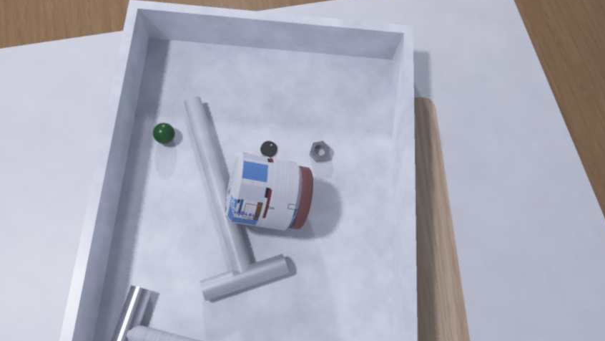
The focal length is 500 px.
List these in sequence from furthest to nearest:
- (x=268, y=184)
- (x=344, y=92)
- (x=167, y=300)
(x=344, y=92) > (x=167, y=300) > (x=268, y=184)

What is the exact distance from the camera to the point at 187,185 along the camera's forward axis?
27.36 inches

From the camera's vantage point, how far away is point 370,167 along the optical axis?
0.72m

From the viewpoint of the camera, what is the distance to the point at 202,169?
70.4cm

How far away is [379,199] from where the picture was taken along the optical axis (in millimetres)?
707

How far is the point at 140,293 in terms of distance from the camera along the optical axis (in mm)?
620

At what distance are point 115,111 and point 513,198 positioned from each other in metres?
0.56

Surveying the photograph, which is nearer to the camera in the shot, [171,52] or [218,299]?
[218,299]

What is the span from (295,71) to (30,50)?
395mm

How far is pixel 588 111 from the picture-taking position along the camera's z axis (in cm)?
158.3

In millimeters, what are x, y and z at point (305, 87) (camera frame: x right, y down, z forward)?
(5, -124, 756)

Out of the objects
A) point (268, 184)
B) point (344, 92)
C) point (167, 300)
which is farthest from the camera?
point (344, 92)

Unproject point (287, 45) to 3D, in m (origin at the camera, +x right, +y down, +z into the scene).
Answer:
(-0.022, -0.189, 0.762)

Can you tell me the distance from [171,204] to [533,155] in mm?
530

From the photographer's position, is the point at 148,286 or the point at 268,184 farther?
the point at 148,286

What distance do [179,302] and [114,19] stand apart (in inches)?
47.54

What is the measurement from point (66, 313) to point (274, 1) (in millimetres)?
1296

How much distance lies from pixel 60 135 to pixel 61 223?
12.9cm

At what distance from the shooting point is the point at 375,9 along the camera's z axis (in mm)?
814

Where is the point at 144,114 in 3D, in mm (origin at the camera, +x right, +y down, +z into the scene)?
(-227, -81, 725)

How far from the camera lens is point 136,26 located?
0.70m

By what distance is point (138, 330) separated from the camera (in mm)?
608
